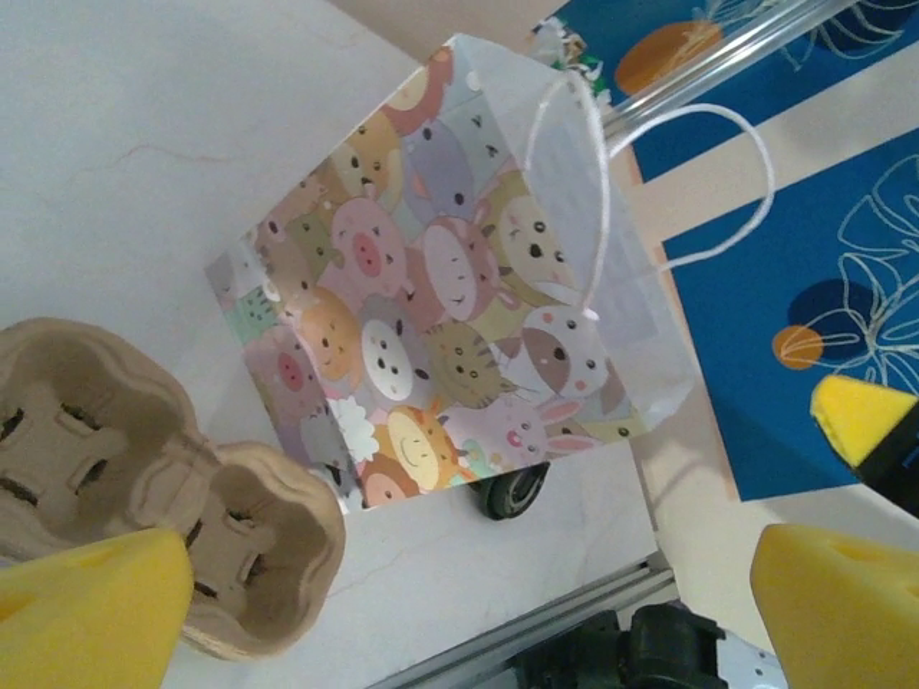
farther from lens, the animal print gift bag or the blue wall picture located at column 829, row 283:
The blue wall picture.
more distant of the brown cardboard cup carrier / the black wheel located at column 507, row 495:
The black wheel.
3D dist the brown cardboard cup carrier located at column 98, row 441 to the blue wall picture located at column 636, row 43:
86.0 centimetres.
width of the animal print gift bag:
28.3 centimetres.
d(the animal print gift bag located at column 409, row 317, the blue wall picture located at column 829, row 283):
69.4 centimetres.
